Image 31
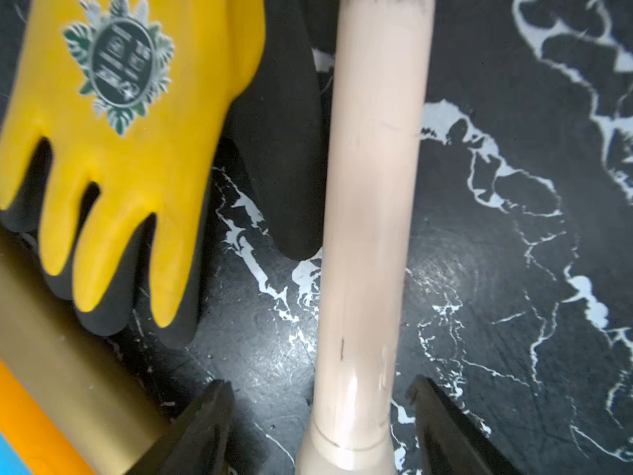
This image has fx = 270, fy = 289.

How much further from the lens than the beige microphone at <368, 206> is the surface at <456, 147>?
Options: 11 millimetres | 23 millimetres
23 millimetres

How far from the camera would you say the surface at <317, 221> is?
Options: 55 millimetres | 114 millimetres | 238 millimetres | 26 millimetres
114 millimetres

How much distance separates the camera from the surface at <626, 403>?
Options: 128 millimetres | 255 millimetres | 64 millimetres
128 millimetres

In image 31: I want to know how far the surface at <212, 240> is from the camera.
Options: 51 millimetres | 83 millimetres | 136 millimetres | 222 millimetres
136 millimetres

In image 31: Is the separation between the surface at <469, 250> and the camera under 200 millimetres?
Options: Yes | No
Yes

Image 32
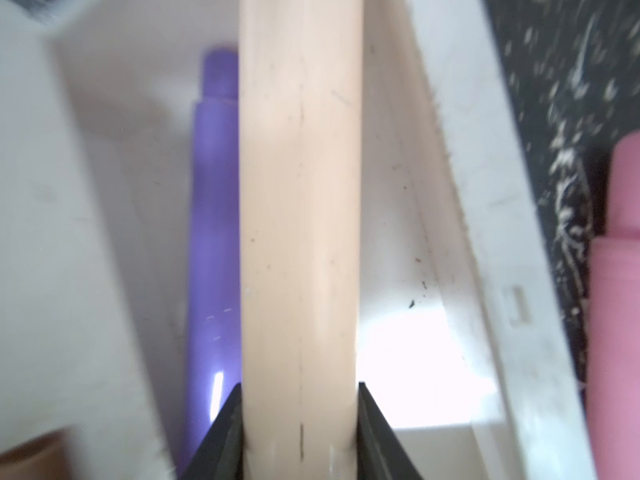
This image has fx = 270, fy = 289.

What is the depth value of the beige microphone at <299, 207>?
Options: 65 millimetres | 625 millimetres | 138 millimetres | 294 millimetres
65 millimetres

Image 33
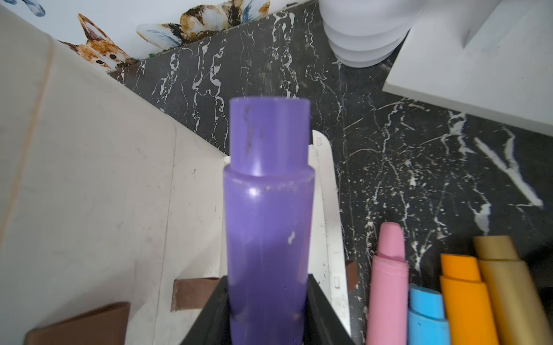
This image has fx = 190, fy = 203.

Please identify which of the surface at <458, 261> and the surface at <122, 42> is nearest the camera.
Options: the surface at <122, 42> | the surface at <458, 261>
the surface at <458, 261>

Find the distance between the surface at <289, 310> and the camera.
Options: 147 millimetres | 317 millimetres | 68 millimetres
68 millimetres

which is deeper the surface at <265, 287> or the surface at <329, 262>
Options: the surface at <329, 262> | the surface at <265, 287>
the surface at <329, 262>

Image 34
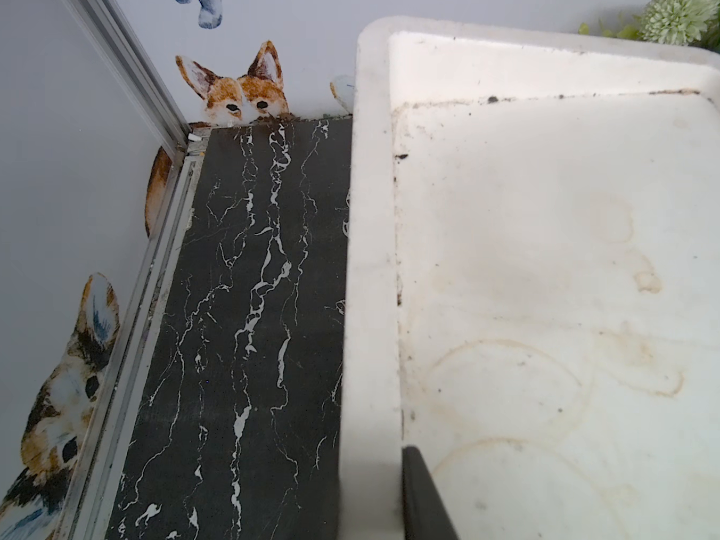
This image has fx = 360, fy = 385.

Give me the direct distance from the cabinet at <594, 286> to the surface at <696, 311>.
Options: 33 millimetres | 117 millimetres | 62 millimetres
33 millimetres

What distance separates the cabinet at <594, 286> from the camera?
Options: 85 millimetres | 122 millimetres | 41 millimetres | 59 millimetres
122 millimetres

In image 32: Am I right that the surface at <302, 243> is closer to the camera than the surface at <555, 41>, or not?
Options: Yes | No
Yes

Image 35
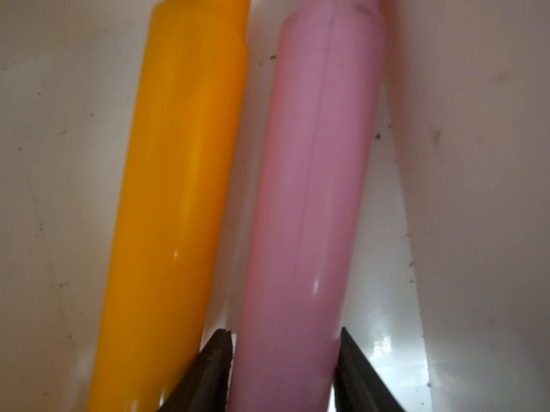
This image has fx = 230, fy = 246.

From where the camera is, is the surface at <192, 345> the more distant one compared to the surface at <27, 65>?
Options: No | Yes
No

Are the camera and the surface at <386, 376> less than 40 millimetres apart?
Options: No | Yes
No

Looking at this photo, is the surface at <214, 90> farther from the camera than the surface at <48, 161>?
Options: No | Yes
No

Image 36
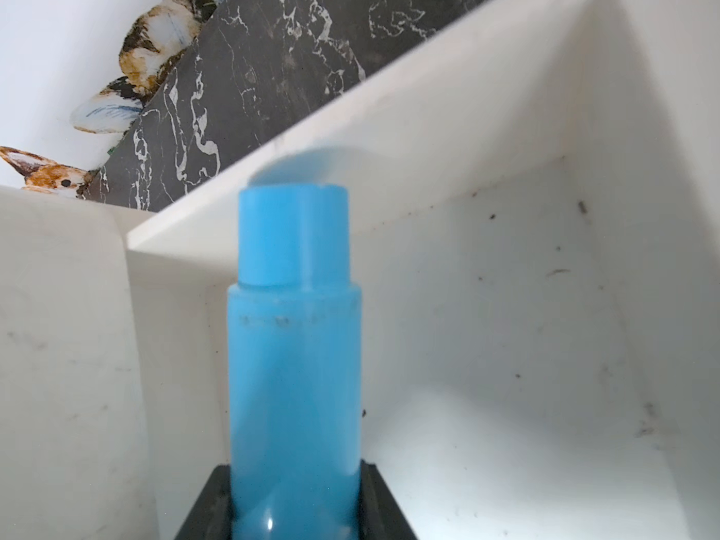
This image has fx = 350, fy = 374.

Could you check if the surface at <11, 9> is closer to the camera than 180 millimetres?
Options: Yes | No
No

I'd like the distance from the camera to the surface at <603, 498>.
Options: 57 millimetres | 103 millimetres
103 millimetres

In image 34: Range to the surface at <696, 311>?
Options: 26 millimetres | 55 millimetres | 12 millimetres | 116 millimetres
116 millimetres

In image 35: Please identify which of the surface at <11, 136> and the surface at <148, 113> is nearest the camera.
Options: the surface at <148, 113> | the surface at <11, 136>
the surface at <148, 113>

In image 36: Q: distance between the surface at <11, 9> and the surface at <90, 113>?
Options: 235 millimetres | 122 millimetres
122 millimetres

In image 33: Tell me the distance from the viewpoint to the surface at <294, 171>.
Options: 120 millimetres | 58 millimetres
58 millimetres

